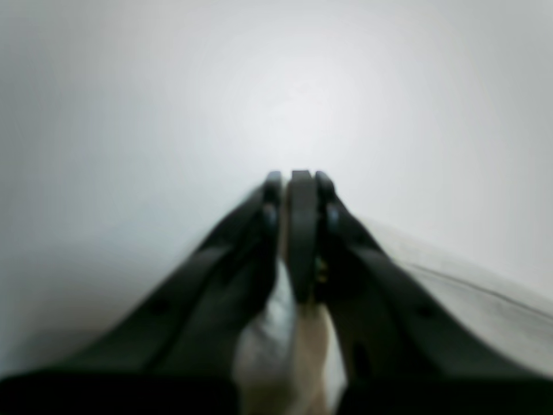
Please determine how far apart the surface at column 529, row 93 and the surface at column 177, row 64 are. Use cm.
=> 17.0 centimetres
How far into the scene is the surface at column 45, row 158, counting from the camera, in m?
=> 0.131 metres
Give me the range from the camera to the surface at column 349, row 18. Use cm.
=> 14.4 centimetres
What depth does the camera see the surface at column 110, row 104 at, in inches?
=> 5.3 inches
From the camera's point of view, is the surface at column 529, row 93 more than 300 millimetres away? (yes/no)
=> No
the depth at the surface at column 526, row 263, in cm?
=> 14.8 centimetres
